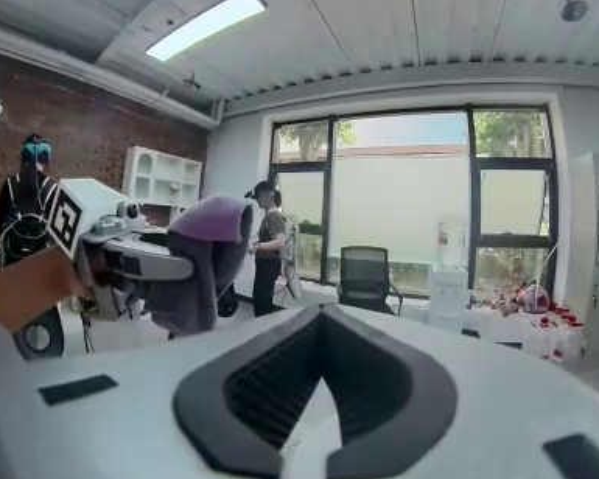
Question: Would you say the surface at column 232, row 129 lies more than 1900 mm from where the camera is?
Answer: yes

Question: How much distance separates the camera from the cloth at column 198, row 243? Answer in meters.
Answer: 0.225 m

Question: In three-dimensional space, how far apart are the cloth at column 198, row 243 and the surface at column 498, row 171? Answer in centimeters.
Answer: 292.6 cm

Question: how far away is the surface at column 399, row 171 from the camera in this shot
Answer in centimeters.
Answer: 254.3 cm

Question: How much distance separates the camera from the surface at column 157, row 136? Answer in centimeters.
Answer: 284.4 cm

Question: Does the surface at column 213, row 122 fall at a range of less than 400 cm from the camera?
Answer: yes

